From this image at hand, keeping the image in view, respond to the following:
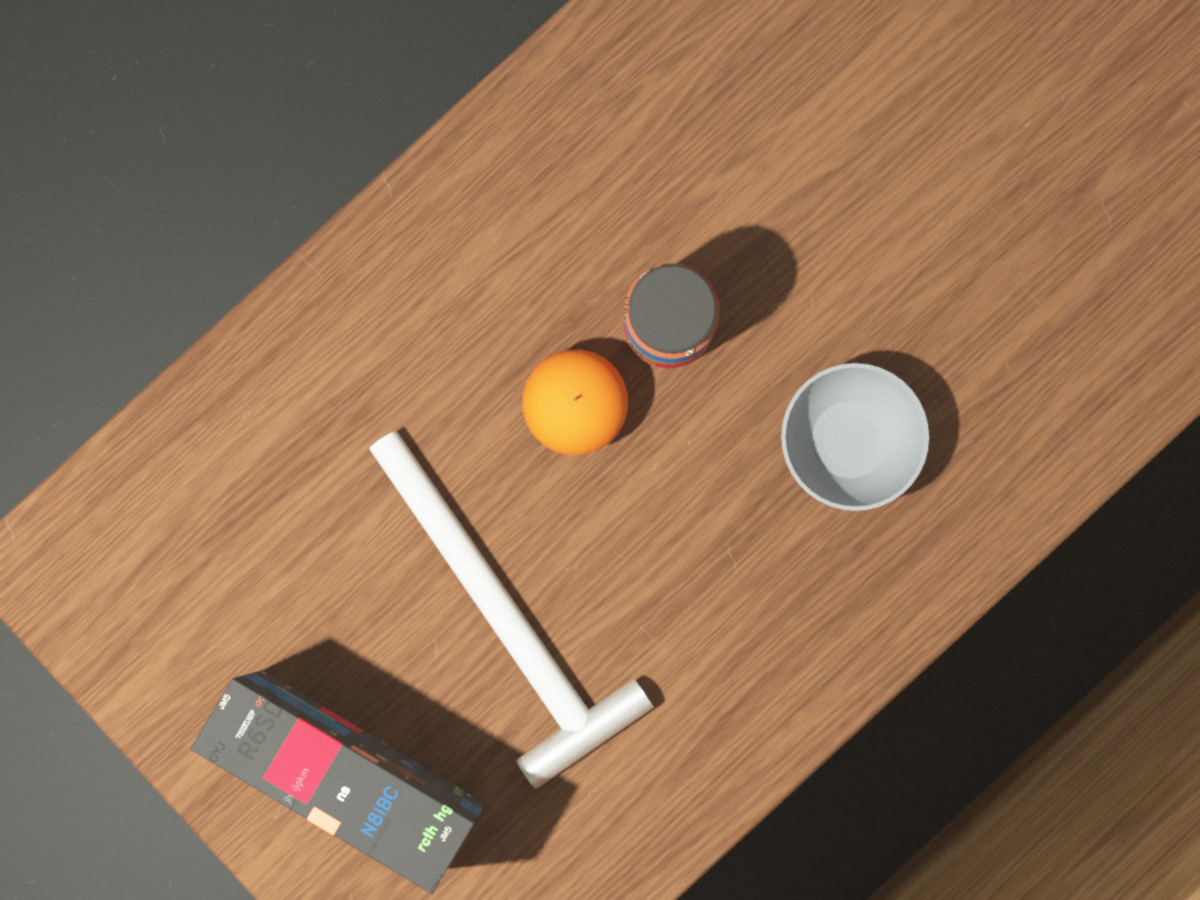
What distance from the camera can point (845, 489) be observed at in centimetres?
214.6

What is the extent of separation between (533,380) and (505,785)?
315 millimetres

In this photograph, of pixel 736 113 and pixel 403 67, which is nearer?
pixel 736 113

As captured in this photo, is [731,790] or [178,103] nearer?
[731,790]

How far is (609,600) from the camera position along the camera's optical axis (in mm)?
2157

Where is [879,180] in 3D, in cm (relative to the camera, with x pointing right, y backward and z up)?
(21.7, -217.1, 21.0)

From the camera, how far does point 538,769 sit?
2125 mm

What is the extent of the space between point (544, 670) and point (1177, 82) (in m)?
0.671

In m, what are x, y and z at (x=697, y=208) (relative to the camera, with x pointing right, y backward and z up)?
(0.076, -2.170, 0.188)

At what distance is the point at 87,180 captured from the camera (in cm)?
301.4

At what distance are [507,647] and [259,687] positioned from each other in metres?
0.209

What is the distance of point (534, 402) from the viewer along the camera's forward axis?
2.101m

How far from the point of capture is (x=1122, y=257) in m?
2.167

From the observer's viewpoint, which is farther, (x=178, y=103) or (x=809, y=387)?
(x=178, y=103)

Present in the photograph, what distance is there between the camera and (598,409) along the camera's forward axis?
2093 millimetres

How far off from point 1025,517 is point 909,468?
10.4 centimetres

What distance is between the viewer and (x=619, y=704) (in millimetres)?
2128

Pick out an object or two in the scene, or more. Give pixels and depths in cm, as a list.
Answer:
- hammer (512, 628): 213.1 cm
- jar (671, 315): 203.9 cm
